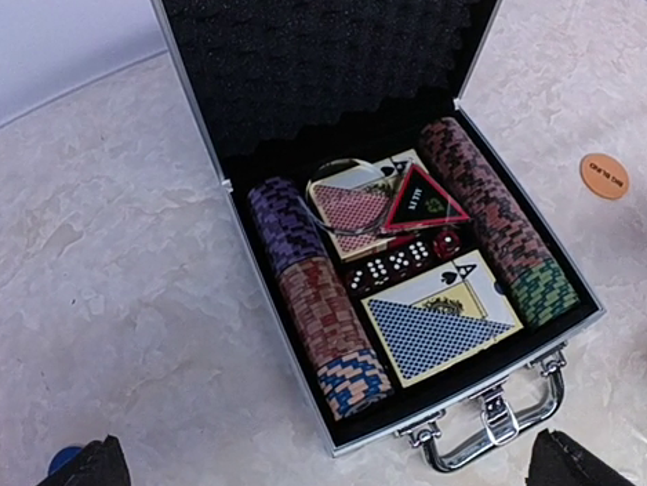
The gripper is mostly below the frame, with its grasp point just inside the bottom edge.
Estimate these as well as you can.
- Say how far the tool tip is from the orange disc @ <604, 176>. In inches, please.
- 15.4 in.
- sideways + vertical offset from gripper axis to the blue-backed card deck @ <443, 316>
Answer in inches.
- 3.1 in right, 3.8 in down.
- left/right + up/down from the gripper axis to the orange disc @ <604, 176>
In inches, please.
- 9.9 in right, 1.5 in down.
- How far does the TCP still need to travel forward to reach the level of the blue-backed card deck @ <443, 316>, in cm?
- 18.5 cm.
